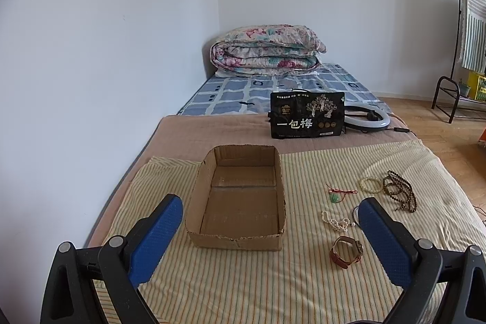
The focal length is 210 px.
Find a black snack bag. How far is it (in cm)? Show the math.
Pixel: (299, 113)
Endpoints: (268, 115), (343, 112)
Apparent size = sqrt((343 - 268)^2 + (115 - 112)^2) = 75 px
Real size: about 24.0 cm
Depth = focal length * real size / apparent size = 210 * 24.0 / 75 = 67.2 cm
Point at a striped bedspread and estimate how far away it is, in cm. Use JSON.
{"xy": [291, 295], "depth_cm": 27.2}
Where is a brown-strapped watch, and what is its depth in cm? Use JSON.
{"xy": [354, 244], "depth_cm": 33.8}
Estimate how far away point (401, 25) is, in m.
1.516
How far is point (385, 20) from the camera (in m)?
1.515
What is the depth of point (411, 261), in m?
0.057
